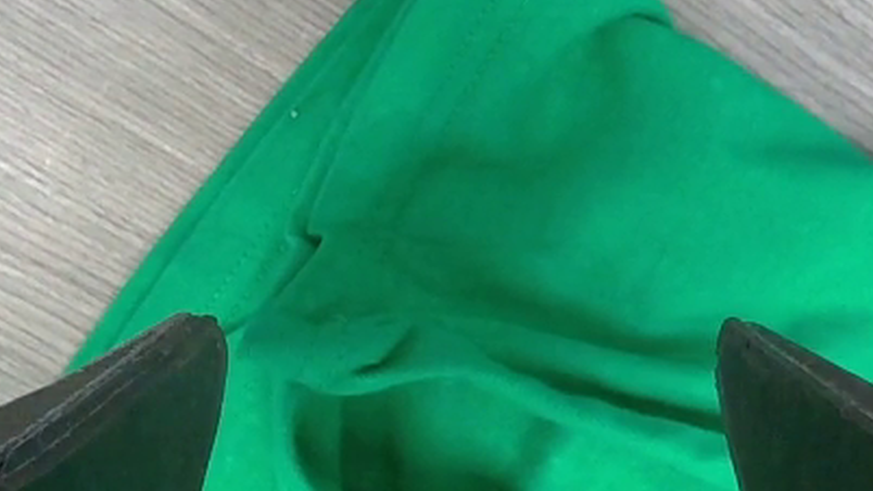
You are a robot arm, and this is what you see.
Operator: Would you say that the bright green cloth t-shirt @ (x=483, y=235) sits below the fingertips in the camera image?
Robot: no
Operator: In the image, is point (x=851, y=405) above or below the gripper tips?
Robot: below
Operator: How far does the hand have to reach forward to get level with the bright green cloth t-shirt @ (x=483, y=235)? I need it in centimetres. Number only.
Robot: 5.4
